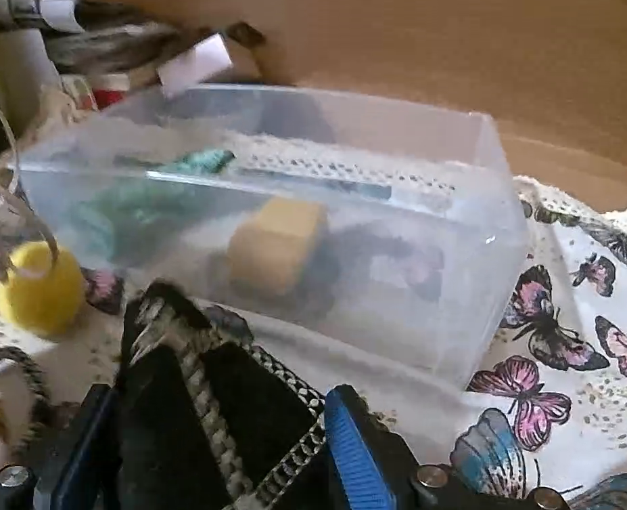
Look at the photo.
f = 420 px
What is the depth value of the yellow ball in mm?
161 millimetres.
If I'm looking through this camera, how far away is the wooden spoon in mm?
Not found.
Find the tan sponge block and give the pixel.
<279, 244>
